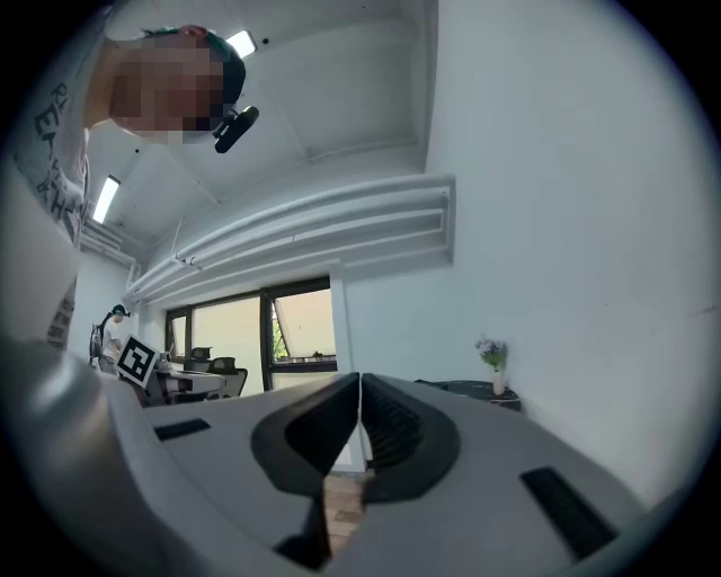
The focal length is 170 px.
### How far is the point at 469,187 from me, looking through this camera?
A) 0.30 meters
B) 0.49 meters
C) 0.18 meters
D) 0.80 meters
D

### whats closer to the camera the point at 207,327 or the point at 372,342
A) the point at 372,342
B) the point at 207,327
A

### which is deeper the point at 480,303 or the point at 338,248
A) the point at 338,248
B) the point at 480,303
A

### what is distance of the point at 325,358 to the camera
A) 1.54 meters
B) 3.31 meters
A

